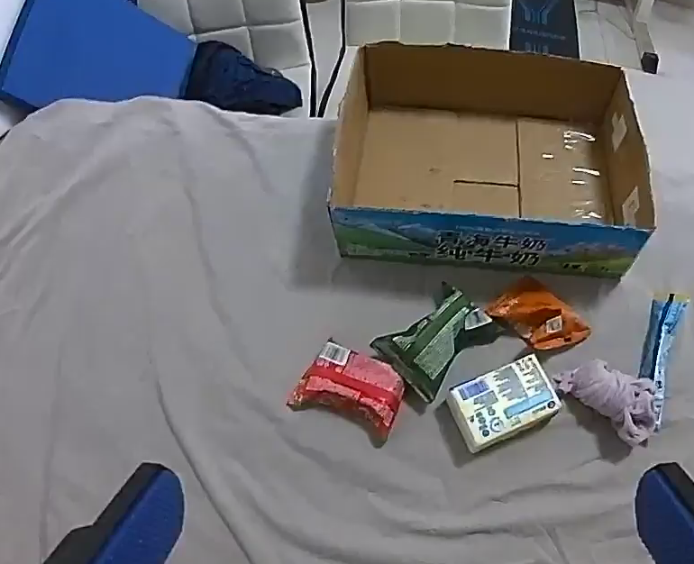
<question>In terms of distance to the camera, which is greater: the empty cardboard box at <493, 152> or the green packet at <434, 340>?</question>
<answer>empty cardboard box</answer>
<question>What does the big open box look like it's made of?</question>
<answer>Corrugated cardboard</answer>
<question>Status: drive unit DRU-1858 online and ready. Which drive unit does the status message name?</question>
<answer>DRU-1858</answer>
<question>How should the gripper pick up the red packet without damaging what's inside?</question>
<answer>Close on it gently, since a tight squeeze could crush the contents or burst the wrapper.</answer>
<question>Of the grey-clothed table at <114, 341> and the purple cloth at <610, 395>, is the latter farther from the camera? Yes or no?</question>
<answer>No</answer>
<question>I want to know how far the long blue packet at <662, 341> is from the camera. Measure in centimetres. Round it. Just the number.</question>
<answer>44</answer>
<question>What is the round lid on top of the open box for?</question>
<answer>There's no lid; the box is open on top.</answer>
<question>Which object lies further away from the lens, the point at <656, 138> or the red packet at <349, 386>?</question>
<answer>point at <656, 138></answer>
